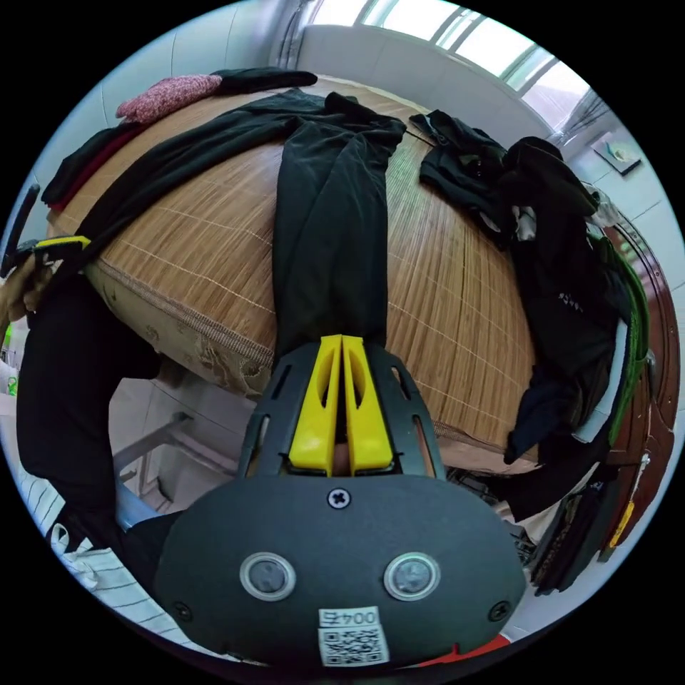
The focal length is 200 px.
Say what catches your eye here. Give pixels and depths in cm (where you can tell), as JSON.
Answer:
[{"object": "wooden headboard", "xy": [653, 386]}, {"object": "bamboo mat", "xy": [456, 300], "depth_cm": 24.5}, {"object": "waistband", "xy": [342, 110]}, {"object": "window", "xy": [442, 28]}]

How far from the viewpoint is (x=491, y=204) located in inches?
11.37

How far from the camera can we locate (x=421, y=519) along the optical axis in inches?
1.50

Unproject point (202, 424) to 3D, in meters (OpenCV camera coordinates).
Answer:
(-0.529, 0.290, 0.603)

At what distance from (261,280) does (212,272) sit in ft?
0.175

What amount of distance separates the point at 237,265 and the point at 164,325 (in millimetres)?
107

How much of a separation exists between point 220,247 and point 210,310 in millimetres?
75

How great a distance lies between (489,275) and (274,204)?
0.364 meters

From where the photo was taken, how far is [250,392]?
214 millimetres

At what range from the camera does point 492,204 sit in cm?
28.8

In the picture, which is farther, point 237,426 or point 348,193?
point 237,426

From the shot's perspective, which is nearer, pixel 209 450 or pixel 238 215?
pixel 238 215

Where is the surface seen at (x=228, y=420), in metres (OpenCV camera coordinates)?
(-0.423, 0.269, 0.636)

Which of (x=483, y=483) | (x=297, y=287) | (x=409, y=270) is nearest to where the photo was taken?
(x=297, y=287)

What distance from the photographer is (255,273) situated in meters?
0.180

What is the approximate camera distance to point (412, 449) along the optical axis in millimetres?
61

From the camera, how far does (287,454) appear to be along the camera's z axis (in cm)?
6.1

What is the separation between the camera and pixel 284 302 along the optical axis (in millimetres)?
160
